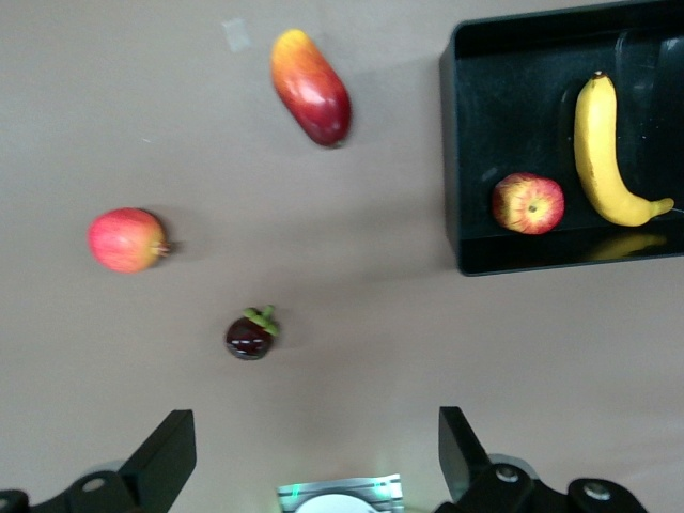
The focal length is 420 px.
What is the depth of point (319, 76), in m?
0.417
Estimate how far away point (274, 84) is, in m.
0.435
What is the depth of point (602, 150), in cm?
45.1
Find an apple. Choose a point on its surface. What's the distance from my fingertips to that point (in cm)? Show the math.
Where the fingertips would meet: pixel (319, 417), depth ≈ 16.4 cm
Apple: pixel (528, 204), depth ≈ 44.5 cm
Forward = object depth − fingertip depth = 44.5 − 16.4 = 28.1 cm
Right of the fingertips ≈ 20.8 cm
Down from the fingertips ≈ -12.3 cm
Total distance = √(forward² + right² + down²) = √(28.1² + 20.8² + (-12.3)²) = 37.1 cm
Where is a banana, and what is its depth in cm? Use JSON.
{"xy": [601, 149], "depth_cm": 45.1}
